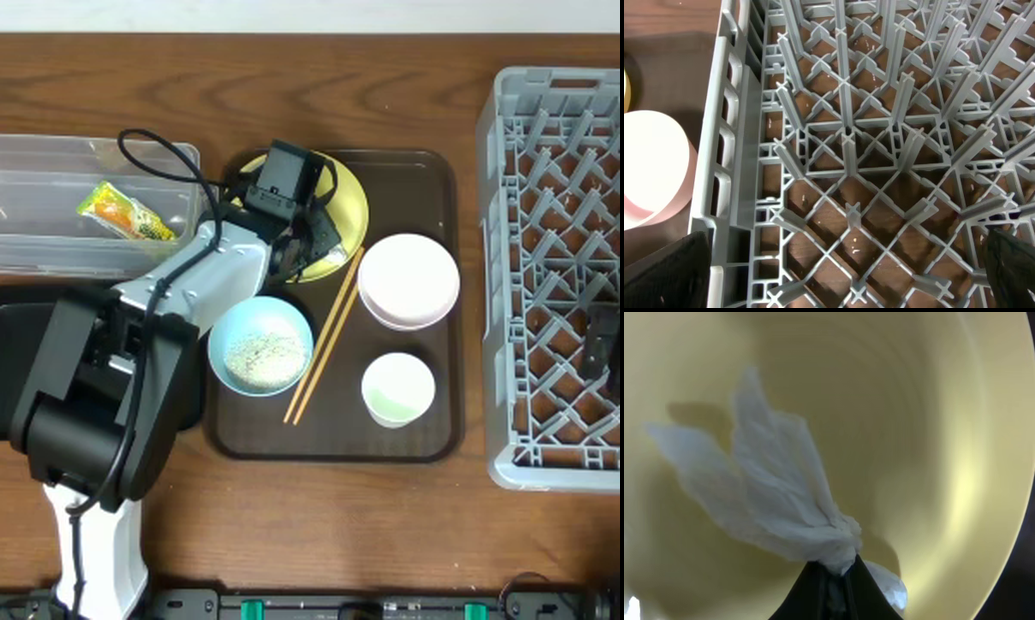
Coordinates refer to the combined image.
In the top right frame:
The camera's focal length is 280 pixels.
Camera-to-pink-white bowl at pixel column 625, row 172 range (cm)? 29.6 centimeters
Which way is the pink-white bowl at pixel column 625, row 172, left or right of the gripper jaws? left
